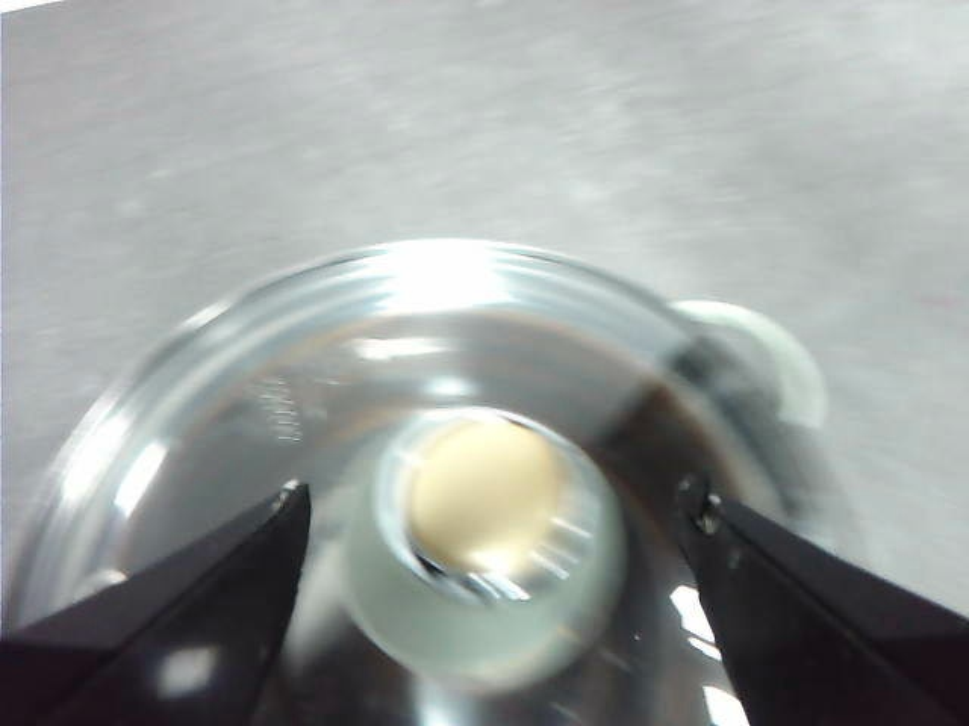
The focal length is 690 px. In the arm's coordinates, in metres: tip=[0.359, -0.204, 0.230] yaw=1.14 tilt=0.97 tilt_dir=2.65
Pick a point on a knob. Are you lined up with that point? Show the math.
Knob: at (485, 545)
Where the gripper would land if it went straight down: (487, 541)
Offset right in the picture ≈ -0.001 m
Offset up in the picture ≈ 0.000 m
Picture right, in the arm's axes = (cos(yaw), sin(yaw)) = (cos(1.14), sin(1.14)) = (0.418, 0.909)
Picture up, in the arm's axes = (-sin(yaw), cos(yaw)) = (-0.909, 0.418)
Move = offset right × picture right + offset up × picture up = -0.001 × (0.418, 0.909) + 0.000 × (-0.909, 0.418) = (0.000, -0.001) m
New position = tip + move = (0.359, -0.204) + (0.000, -0.001) = (0.359, -0.205) m
Length of the move = √(0.000² + (-0.001)²) = 0.001 m
Lined up (within 0.02 m)? 0.001 < 0.02, so yes
